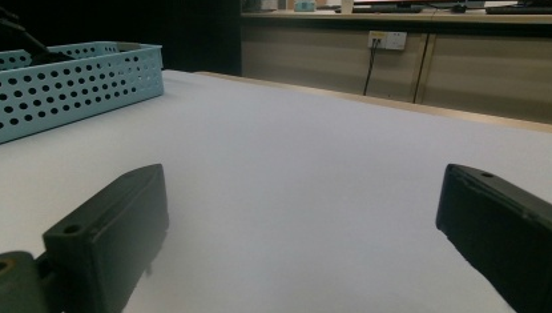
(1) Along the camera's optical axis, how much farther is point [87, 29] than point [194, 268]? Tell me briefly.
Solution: 68.7 centimetres more distance.
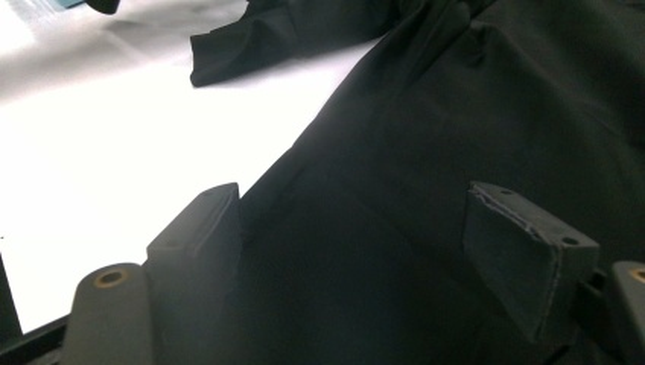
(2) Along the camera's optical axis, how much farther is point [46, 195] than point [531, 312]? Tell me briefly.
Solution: 10.7 centimetres more distance.
